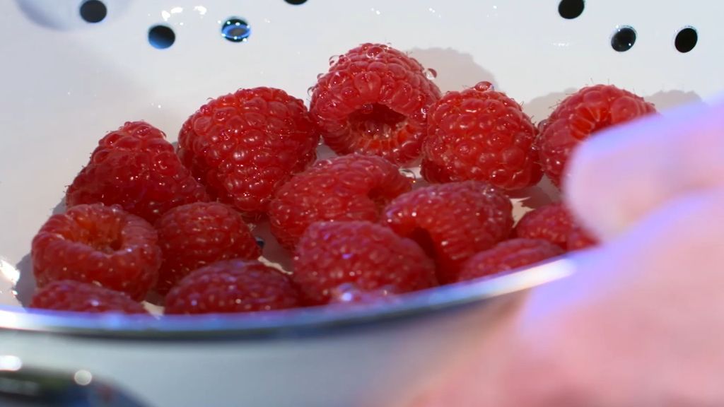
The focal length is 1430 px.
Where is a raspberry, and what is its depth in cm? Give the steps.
Pixel: (334, 195)
Endpoints: (269, 218), (398, 172)
Span in pixels = √((398 - 269)² + (218 - 172)²) = 137 px
Physical span ≈ 2.1 cm
Depth = focal length · physical span / span in pixels = 1430 · 2.1 / 137 = 21.9 cm
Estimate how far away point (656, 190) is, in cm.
16.8
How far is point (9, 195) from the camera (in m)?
0.235
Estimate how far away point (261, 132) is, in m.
0.232
